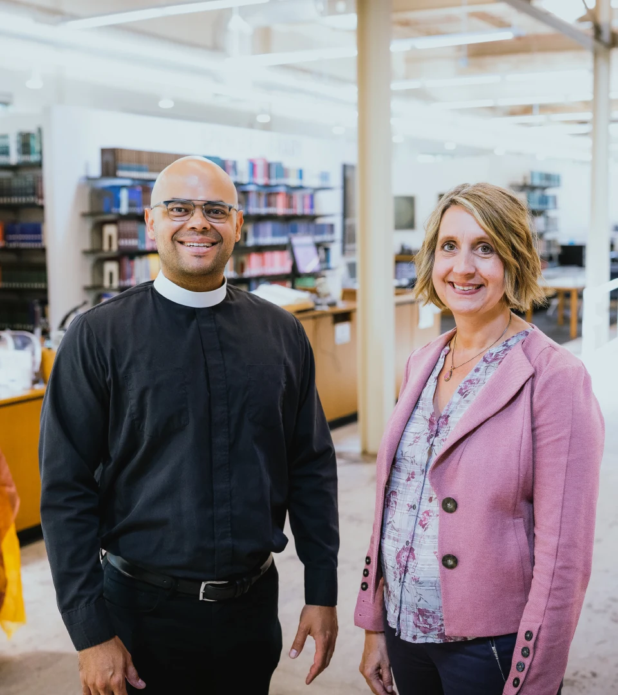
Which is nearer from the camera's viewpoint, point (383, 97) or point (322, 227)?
point (383, 97)

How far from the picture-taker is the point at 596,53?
948 centimetres

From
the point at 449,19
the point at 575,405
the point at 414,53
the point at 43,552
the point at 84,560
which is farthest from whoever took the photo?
the point at 414,53

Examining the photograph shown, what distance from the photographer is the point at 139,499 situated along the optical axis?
1.62m

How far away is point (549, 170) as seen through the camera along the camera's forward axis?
1817cm

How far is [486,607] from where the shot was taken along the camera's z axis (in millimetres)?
1355

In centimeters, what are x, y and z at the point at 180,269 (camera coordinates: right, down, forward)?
(-27, -17, 166)

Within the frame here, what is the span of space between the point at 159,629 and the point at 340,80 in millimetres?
12291

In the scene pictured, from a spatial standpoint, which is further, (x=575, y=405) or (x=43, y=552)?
(x=43, y=552)

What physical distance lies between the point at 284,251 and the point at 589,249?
157 inches

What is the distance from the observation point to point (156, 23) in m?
9.84

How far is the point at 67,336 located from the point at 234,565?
591 mm

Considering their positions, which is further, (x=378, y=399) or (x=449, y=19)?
(x=449, y=19)

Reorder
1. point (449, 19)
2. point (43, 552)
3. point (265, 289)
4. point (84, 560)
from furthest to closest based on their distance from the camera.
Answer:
1. point (449, 19)
2. point (265, 289)
3. point (43, 552)
4. point (84, 560)

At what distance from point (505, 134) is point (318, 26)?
5.59 m

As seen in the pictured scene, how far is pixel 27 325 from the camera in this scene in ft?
29.2

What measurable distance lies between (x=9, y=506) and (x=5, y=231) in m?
6.73

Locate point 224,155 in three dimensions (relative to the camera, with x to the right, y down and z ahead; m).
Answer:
(-1.15, -2.62, 10.67)

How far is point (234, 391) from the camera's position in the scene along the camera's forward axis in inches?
65.9

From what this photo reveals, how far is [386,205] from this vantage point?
17.5 ft

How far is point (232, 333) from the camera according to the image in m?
1.72

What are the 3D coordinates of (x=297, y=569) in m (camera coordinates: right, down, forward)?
(-0.06, 1.07, 3.78)

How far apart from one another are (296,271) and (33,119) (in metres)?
3.92
